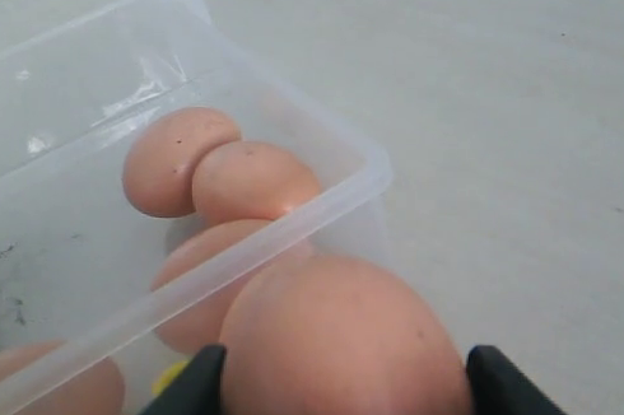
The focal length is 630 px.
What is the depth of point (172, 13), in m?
0.361
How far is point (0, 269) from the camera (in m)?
0.298
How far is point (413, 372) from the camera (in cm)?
9.3
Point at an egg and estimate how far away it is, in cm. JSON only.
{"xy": [348, 410], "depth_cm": 8.7}
